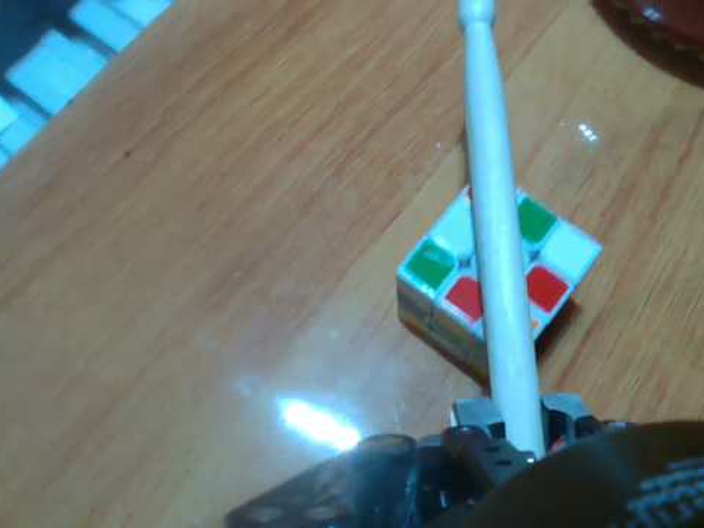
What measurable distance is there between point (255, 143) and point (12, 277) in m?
0.12

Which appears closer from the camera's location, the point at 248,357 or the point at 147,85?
the point at 248,357

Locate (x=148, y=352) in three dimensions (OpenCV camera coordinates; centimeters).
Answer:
(-8.6, 3.8, 29.1)

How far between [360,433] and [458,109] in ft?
0.53

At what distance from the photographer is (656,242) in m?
0.29

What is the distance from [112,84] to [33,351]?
0.13 meters

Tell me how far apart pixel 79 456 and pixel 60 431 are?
0.044ft

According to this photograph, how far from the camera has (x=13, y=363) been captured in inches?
11.53

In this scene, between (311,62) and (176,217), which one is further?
(311,62)

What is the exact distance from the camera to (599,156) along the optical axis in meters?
0.31

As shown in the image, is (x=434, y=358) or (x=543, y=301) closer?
(x=543, y=301)

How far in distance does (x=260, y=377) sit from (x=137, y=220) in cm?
9.4

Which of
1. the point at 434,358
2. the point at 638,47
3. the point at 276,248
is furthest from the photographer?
the point at 638,47

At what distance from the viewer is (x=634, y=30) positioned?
33.5 centimetres

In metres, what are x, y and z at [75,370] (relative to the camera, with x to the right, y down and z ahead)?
(-0.116, 0.045, 0.290)

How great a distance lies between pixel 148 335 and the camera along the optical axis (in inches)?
11.57

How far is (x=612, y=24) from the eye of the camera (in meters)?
0.34

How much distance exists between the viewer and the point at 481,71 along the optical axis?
0.23 meters

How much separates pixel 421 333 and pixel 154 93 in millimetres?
178

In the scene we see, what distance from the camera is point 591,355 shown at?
11.02 inches

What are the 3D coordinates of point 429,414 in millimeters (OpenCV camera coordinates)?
(32, 63, 276)

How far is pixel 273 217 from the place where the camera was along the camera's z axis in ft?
1.01

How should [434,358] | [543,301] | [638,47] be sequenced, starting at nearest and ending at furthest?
[543,301] → [434,358] → [638,47]
